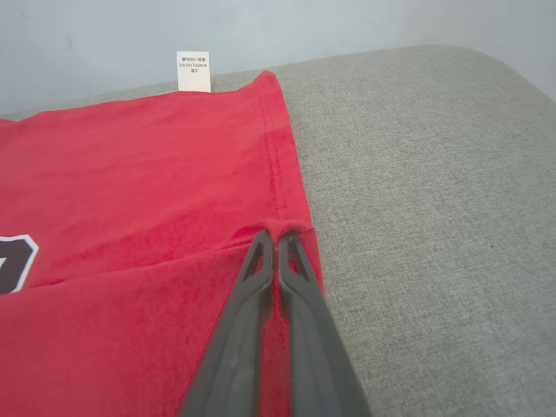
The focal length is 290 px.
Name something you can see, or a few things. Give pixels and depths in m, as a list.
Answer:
- red cloth (89, 191): 0.174 m

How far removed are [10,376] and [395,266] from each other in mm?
173

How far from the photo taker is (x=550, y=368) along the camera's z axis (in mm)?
104

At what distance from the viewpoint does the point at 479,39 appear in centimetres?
43.5

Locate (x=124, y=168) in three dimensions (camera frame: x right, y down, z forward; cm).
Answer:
(-9.7, -2.5, 18.6)

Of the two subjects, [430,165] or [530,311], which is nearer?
[530,311]

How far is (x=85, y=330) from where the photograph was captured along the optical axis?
4.69 inches

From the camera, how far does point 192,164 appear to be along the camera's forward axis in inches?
7.30

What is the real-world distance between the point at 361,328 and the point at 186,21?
0.41 metres

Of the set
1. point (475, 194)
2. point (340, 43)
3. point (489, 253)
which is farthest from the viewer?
point (340, 43)

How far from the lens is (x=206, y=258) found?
0.443 ft

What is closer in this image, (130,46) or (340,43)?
(130,46)

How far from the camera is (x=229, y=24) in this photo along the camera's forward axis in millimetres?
376

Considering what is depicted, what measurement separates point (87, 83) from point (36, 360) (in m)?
0.40

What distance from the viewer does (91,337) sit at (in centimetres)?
11.8

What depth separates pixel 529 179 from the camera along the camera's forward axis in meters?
0.17

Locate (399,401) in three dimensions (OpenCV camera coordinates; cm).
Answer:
(4.6, 7.3, 10.0)

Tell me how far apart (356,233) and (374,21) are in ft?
1.25
